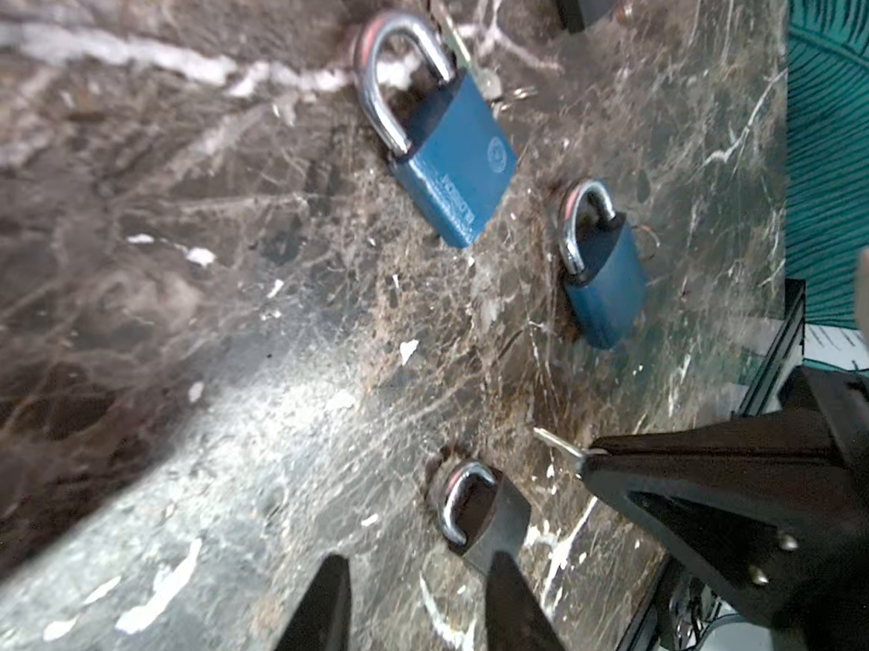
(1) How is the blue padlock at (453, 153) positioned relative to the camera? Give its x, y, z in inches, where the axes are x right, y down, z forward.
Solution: (0.5, -1.5, 5.7)
